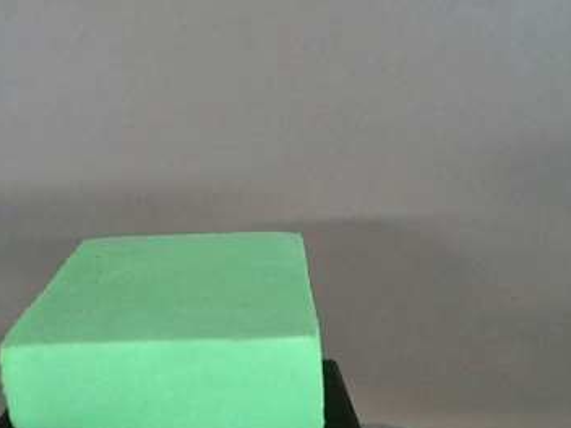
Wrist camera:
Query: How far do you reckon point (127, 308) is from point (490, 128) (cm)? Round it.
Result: Straight line: 16 cm.
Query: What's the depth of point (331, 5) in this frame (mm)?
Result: Around 224 mm.
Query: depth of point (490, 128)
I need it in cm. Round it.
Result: Roughly 23 cm from the viewpoint.
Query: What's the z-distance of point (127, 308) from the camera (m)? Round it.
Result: Somewhere near 0.13 m.
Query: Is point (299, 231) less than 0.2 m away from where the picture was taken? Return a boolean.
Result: false
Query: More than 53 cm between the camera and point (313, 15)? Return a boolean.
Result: false
